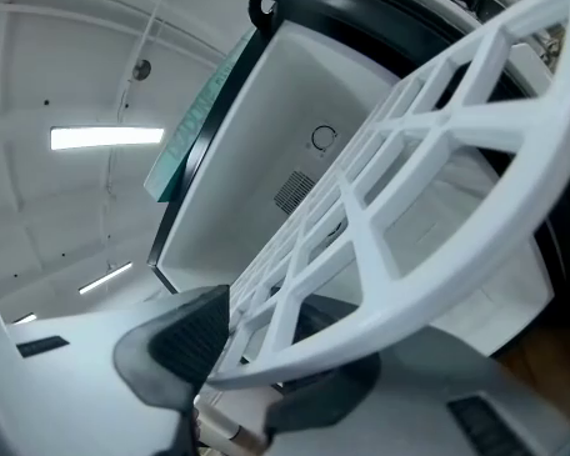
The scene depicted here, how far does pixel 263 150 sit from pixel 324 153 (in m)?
0.123

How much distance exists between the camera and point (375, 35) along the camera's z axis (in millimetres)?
89

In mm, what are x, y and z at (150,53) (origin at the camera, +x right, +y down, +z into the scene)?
(-1498, -1977, 1232)

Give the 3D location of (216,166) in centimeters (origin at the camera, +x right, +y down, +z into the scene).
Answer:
(-7.7, -6.9, 19.7)

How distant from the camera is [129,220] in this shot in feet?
10.457

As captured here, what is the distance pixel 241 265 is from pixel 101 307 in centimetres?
457.8

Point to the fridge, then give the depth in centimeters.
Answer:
(319, 141), 32.4 centimeters

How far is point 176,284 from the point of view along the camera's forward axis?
0.912ft

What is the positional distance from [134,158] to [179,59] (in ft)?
5.656

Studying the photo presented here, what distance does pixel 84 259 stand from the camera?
2.443 m

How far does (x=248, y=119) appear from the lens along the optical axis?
17.6cm

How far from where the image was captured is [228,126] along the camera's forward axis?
15.9cm

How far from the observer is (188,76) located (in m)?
1.913

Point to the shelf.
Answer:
(420, 184)

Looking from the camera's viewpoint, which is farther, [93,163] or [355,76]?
[93,163]

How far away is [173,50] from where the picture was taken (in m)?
1.408

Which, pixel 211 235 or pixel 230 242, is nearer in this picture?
pixel 211 235

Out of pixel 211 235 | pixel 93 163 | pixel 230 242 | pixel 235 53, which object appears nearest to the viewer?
pixel 235 53

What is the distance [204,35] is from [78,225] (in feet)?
12.094
